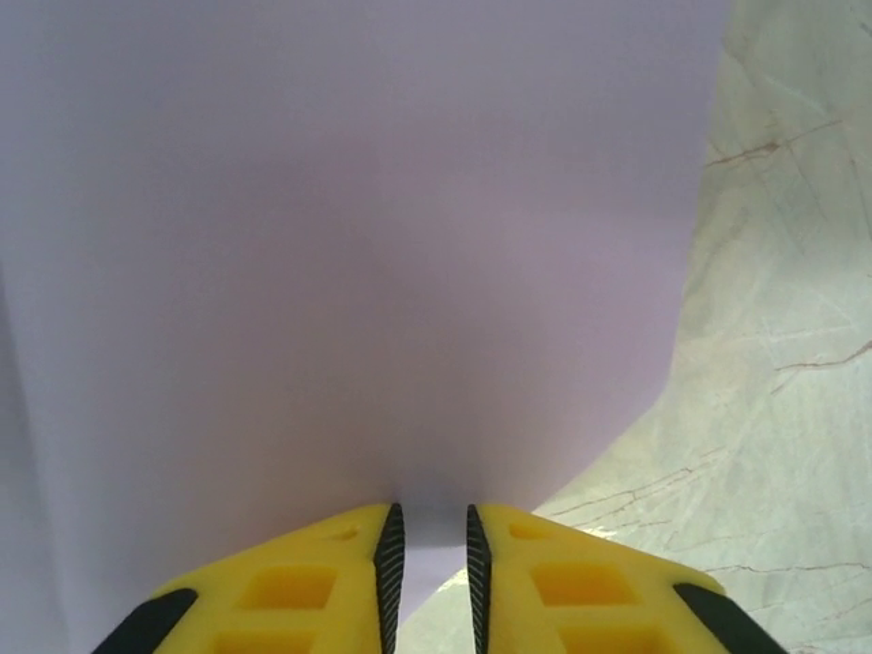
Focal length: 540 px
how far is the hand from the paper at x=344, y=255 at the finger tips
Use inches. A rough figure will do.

2 in

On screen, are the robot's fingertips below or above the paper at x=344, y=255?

below

